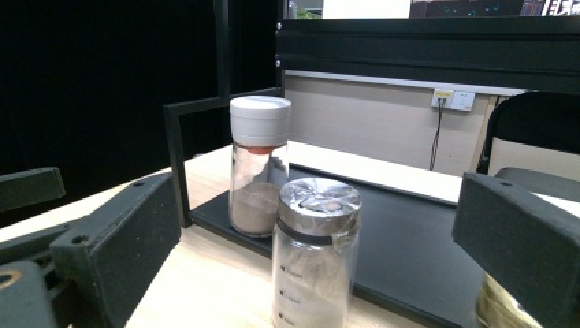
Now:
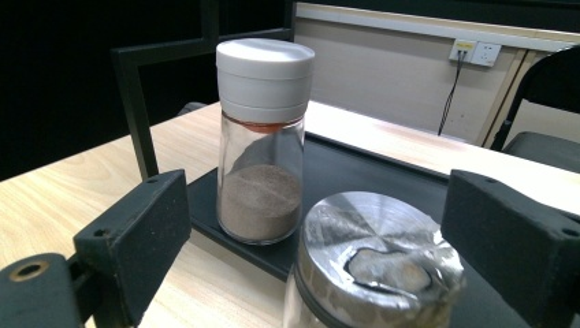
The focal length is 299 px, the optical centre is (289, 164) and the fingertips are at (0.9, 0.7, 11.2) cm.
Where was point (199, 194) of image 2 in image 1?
[214, 208]
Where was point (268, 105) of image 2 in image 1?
[262, 134]
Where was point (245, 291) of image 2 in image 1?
[249, 267]
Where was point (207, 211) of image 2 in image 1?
[222, 216]
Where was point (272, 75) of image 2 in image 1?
[264, 116]
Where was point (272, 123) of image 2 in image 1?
[266, 146]
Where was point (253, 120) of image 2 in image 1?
[253, 145]
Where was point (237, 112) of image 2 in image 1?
[242, 140]
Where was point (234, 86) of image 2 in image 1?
[240, 124]
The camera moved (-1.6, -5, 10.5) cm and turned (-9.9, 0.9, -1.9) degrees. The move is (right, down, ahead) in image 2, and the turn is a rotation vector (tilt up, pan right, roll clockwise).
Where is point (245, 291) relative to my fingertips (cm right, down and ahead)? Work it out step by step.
Match in image 1: (249, 267)
Lens distortion: small
With the camera's turn undone = (249, 267) rotated by (9.9, -0.9, 1.9) degrees = (244, 211)
Parallax in y = 211 - 291 = -80 px
Pixels from centre = 211 - 164 = 47 px
Depth = (focal length * move down - pixels from centre * move ahead) / parallax = (299 * (-5) - 47 * 10.5) / (-80) = (-1495 - 493.5) / (-80) = -1988.5 / (-80) = 24.9 cm
Right of the camera = (x - centre x) * depth / focal length = (245 - 289) * 24.9 / 299 = -3.7 cm
Down from the camera = (y - centre y) * depth / focal length = (291 - 164) * 24.9 / 299 = 10.6 cm
Offset = (right, down, depth) - fingertips = (-3.7, 10.6, 24.9) - (0.9, 0.7, 11.2) = (-4.6, 9.9, 13.7) cm
Between the fingers? no
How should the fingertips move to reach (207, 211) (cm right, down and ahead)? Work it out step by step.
Match in image 1: (222, 216)
Lens distortion: small
With the camera's turn undone = (222, 216) rotated by (9.9, -0.9, 1.9) degrees = (217, 162)
Parallax in y = 162 - 211 = -49 px
Pixels from centre = 162 - 164 = -2 px
Depth = (focal length * move down - pixels from centre * move ahead) / parallax = (299 * (-5) - (-2) * 10.5) / (-49) = (-1495 - (-21)) / (-49) = -1474 / (-49) = 30.1 cm
Right of the camera = (x - centre x) * depth / focal length = (207 - 289) * 30.1 / 299 = -8.3 cm
Down from the camera = (y - centre y) * depth / focal length = (211 - 164) * 30.1 / 299 = 4.7 cm
Offset = (right, down, depth) - fingertips = (-8.3, 4.7, 30.1) - (0.9, 0.7, 11.2) = (-9.2, 4.0, 18.9) cm
Between the fingers? no
